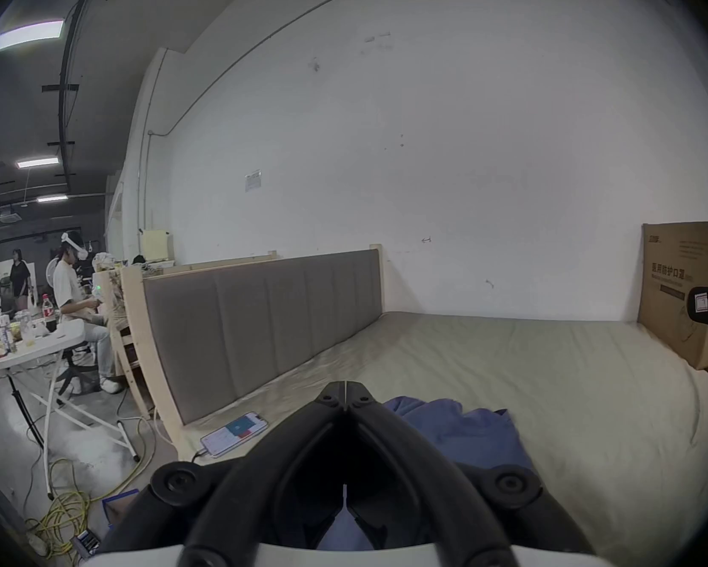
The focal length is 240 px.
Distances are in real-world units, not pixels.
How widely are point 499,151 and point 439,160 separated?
0.324 m

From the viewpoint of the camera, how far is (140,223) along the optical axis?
9.536ft

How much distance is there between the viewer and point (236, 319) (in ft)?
1.845

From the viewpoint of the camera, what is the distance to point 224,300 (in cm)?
53.1

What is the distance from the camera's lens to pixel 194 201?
2376 mm

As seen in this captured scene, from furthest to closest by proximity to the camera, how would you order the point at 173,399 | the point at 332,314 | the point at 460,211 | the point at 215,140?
the point at 215,140 > the point at 460,211 > the point at 332,314 > the point at 173,399

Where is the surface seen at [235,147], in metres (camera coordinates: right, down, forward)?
(-1.119, -1.291, 1.889)

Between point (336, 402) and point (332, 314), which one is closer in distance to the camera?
point (336, 402)

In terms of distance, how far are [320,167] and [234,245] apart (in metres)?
1.147

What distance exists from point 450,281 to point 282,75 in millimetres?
2110

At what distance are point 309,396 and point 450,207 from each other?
1.071 m

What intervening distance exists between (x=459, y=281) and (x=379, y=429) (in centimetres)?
123.5

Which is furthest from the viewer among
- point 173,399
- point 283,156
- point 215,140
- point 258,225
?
point 215,140

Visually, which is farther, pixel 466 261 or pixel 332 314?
pixel 466 261

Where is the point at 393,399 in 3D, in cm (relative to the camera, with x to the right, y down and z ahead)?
(9.6, 27.7, 53.4)

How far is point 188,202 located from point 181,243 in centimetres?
58.2

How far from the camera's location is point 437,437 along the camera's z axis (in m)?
0.390

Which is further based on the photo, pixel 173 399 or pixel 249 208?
pixel 249 208

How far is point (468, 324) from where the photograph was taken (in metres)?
1.030

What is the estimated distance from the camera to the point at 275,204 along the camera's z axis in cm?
172.9

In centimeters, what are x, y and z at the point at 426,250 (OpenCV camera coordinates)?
(38.5, -17.3, 124.6)

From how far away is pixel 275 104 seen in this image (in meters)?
1.584

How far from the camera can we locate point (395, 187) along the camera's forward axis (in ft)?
4.151
